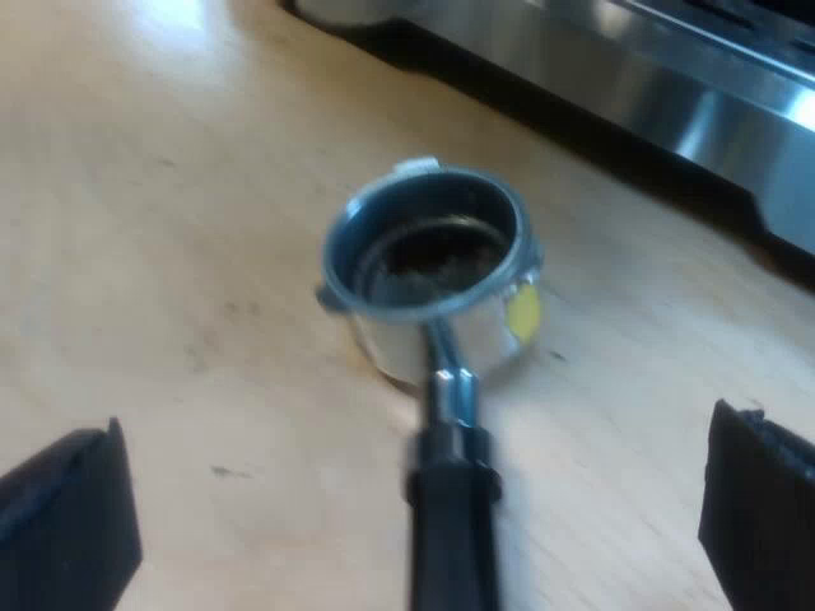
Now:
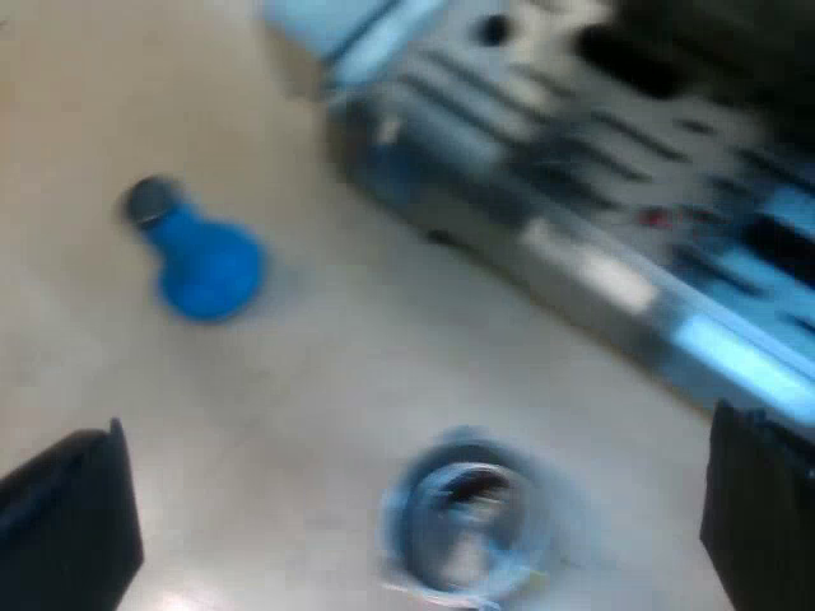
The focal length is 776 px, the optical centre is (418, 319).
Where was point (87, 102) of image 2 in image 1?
out of view
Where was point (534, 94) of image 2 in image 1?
out of view
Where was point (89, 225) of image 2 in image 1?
out of view
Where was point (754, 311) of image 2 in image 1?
[749, 46]
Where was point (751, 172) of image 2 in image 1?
out of view
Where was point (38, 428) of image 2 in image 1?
out of view
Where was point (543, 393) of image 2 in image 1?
hidden
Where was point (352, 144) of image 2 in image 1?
out of view
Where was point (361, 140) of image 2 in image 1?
out of view
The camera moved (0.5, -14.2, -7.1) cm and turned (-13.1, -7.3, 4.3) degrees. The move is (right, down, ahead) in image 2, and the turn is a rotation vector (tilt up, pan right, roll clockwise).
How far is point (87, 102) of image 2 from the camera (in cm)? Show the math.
In image 1: out of view, so can't triangulate
Depth by eye ≈ 43.9 cm
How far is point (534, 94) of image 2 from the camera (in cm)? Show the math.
In image 1: out of view, so can't triangulate
Depth by eye ≈ 32.3 cm
